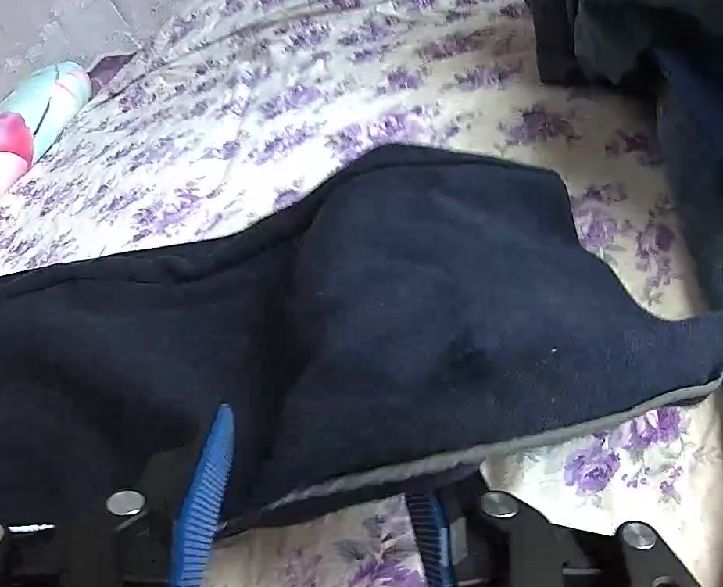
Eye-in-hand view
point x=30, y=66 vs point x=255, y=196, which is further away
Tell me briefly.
Point x=30, y=66, by depth.
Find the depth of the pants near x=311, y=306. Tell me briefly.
Estimated at 6.1 inches.
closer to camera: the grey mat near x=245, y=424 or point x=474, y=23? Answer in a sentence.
I can't spot any grey mat.
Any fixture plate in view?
No.
